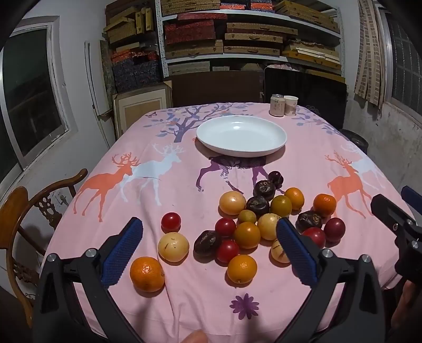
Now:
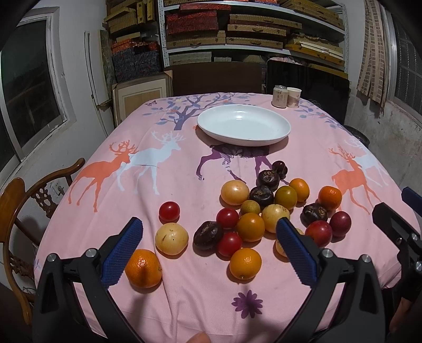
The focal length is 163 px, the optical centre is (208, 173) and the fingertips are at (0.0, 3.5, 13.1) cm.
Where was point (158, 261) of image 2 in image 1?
[161, 267]
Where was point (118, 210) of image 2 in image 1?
[122, 220]
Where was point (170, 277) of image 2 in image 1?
[172, 282]
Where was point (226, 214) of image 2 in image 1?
[224, 224]
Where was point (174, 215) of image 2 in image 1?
[175, 225]
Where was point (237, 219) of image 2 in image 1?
[234, 228]
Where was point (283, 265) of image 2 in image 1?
[278, 269]
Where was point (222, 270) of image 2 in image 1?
[221, 275]
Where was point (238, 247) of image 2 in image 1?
[236, 254]
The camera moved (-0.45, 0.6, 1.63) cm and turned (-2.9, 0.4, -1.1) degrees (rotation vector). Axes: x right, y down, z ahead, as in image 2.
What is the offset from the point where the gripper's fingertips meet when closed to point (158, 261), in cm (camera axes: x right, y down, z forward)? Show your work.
Match in image 1: (161, 267)
Lens distortion: too large to triangulate
Estimated depth ≈ 15.9 cm
Right of the camera ≈ -5.6 cm
Down from the camera ≈ 9.9 cm
Offset = (right, down, depth) - fingertips = (-5.6, 9.9, 15.9) - (0.0, 3.5, 13.1) = (-5.6, 6.4, 2.8) cm
Between the fingers? no
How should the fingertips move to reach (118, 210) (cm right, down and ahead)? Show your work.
Match in image 1: (122, 220)
Lens distortion: too large to triangulate
Estimated depth ≈ 24.1 cm
Right of the camera ≈ -15.4 cm
Down from the camera ≈ 6.2 cm
Offset = (right, down, depth) - fingertips = (-15.4, 6.2, 24.1) - (0.0, 3.5, 13.1) = (-15.4, 2.7, 11.0) cm
Between the fingers? no
